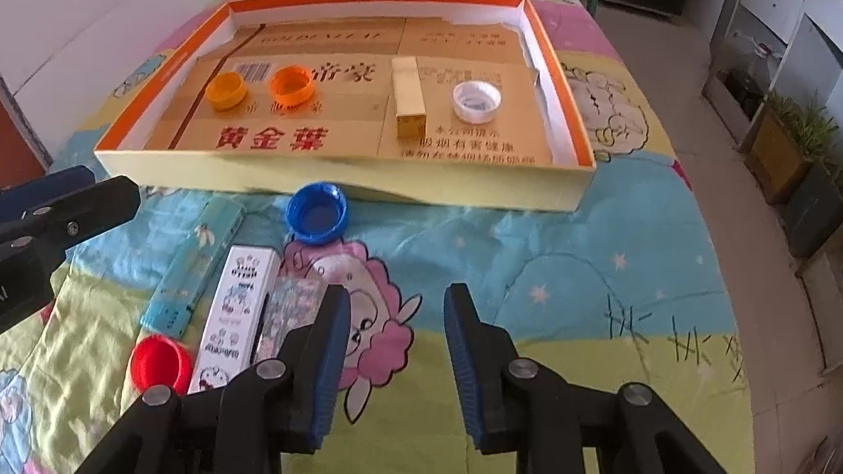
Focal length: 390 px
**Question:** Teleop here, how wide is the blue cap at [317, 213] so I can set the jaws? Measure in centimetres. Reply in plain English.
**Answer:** The blue cap at [317, 213] measures 3.2cm across.

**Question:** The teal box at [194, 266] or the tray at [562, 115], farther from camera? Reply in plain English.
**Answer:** In terms of distance to the camera, between the teal box at [194, 266] and the tray at [562, 115] the larger belongs to the tray.

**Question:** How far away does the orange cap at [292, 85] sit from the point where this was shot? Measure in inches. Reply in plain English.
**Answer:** The orange cap at [292, 85] has a depth from the camera of 10.2in.

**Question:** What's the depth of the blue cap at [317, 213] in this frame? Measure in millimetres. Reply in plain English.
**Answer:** The blue cap at [317, 213] sits 192mm from the camera.

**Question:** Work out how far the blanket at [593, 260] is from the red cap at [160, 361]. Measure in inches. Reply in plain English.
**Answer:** The segment joining the blanket at [593, 260] and the red cap at [160, 361] has a length of 8.4in.

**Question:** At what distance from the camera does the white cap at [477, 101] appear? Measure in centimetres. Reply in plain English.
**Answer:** From where the picture was taken, the white cap at [477, 101] is about 23.8cm away.

